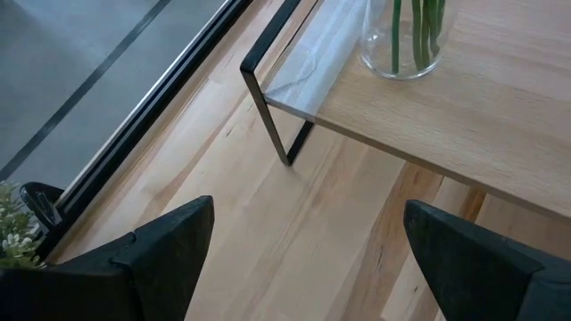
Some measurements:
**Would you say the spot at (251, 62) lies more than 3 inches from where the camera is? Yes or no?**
Yes.

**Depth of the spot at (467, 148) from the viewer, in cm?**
18.2 centimeters.

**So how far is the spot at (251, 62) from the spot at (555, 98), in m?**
0.199 meters.

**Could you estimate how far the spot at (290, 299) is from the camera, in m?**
0.299 meters.

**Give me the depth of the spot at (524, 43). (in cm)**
20.3 centimeters.

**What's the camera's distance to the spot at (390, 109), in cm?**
19.9 centimeters.

